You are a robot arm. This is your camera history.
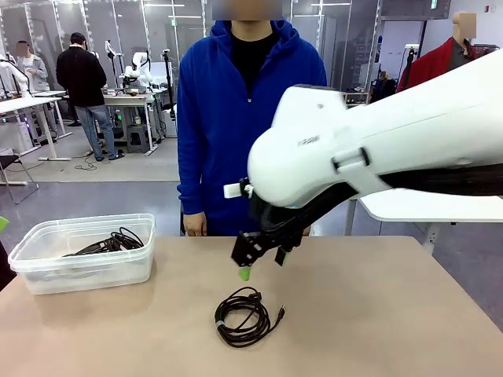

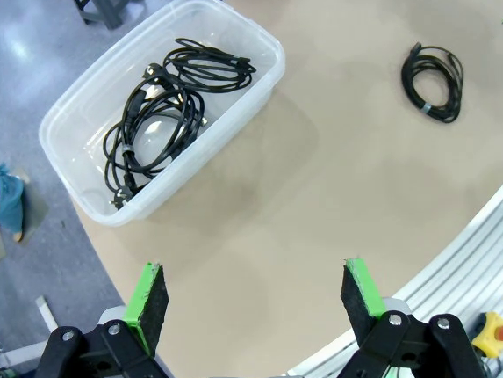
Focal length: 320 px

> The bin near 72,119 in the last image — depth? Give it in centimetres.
42.2 centimeters
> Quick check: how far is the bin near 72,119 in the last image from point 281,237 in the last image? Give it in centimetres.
36.0 centimeters
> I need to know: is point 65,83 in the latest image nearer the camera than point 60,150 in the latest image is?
no
